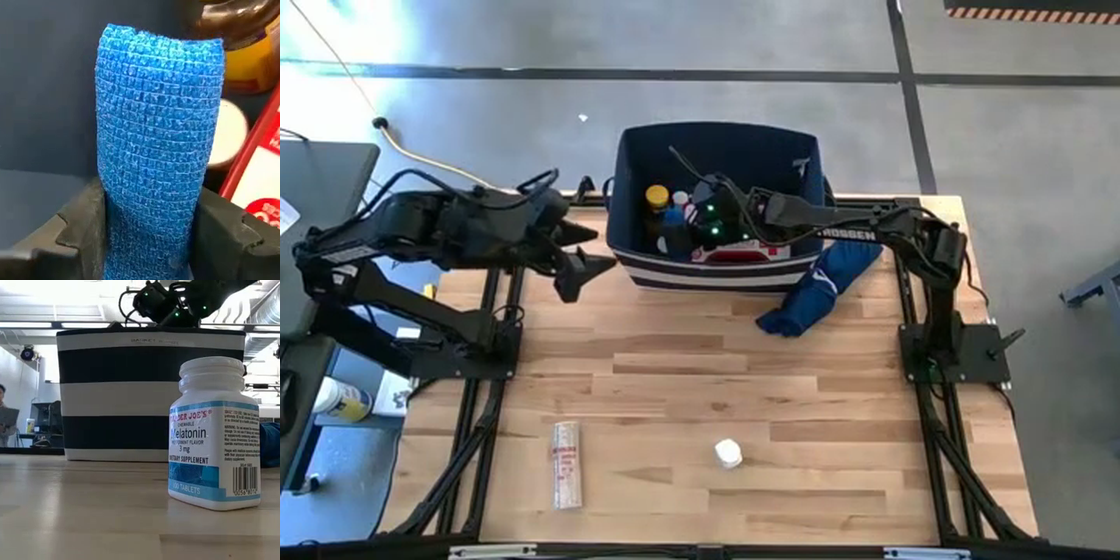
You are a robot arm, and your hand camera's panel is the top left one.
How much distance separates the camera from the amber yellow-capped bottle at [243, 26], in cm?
16 centimeters
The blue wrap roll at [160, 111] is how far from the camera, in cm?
7 centimeters
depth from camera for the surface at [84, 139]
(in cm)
21 centimeters
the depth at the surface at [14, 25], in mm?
145 millimeters
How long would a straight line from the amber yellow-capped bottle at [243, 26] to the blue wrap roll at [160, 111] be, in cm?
12 centimeters
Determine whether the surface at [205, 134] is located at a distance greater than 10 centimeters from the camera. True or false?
false
